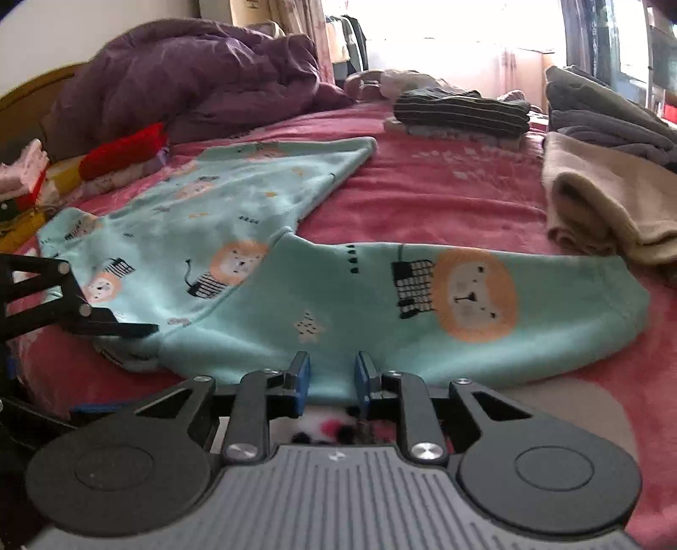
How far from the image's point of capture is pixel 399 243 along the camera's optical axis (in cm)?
20.6

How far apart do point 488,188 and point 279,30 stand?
1.563 m

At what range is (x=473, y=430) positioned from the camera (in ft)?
0.212

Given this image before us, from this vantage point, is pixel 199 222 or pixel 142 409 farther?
pixel 199 222

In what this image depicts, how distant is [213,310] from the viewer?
0.650 feet

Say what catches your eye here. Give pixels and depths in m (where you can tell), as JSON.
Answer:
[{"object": "mint-green garment", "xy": [262, 253], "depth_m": 0.241}, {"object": "pink fleece blanket", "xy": [444, 186], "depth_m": 0.289}, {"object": "purple duvet", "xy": [182, 80], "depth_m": 0.652}, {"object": "folded beige sweater", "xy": [605, 198]}]

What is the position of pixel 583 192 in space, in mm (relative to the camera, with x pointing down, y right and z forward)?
(-66, 174, 163)

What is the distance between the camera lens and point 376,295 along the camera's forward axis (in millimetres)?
187

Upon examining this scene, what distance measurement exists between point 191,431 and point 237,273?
0.177 meters

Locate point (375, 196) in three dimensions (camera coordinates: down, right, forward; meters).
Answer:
(-0.082, 0.036, 0.283)

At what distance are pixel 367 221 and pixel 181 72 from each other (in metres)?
0.794

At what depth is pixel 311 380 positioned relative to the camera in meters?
0.151

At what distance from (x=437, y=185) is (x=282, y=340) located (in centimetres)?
21.9

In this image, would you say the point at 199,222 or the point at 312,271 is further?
the point at 199,222

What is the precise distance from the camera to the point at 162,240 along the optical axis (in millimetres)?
289

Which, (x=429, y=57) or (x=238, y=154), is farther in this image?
(x=429, y=57)

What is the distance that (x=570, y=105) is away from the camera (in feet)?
1.025

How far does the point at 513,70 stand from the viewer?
7.490ft
